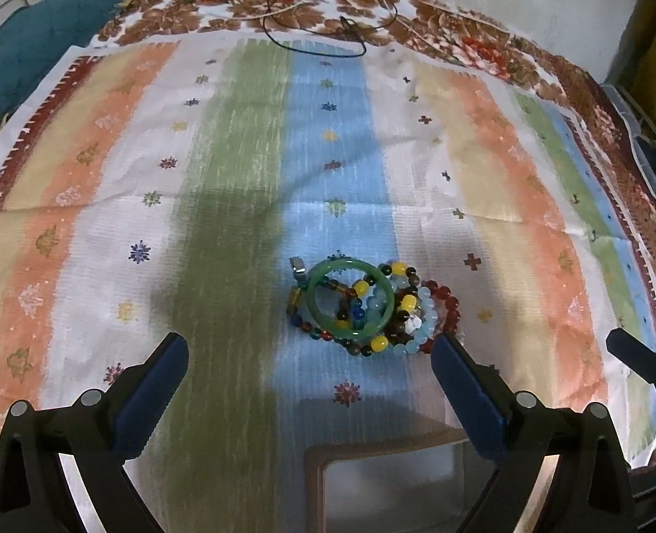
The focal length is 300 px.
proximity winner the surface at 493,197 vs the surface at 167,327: surface at 167,327
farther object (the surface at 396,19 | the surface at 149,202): surface at 396,19
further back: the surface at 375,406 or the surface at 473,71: surface at 473,71
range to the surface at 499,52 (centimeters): 56
